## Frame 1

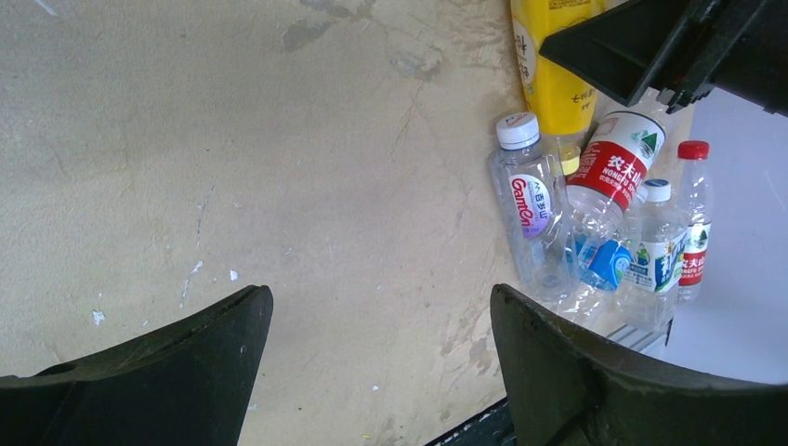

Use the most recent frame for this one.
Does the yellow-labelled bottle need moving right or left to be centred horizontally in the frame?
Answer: left
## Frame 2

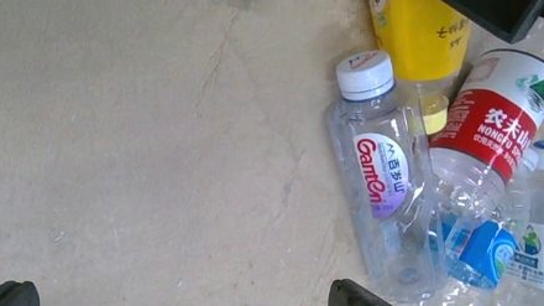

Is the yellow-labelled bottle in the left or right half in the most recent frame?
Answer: right
